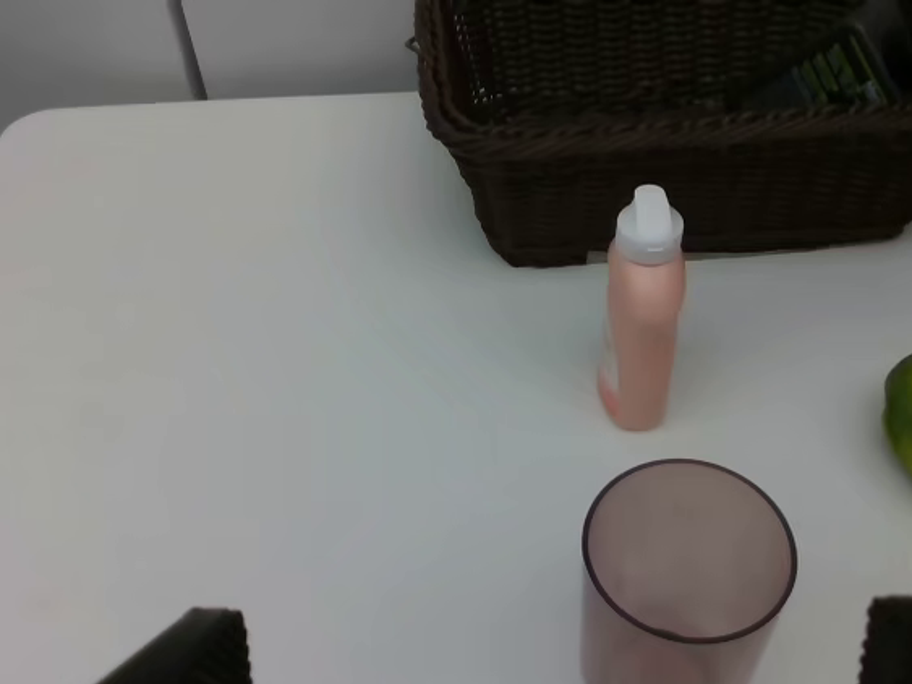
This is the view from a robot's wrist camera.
<question>Find the depth of the pink bottle.</question>
<answer>16.5in</answer>
<question>Find the depth of the cup.</question>
<answer>15.3in</answer>
<question>hmm, the cup... left of my hand or right?</question>
<answer>Right</answer>
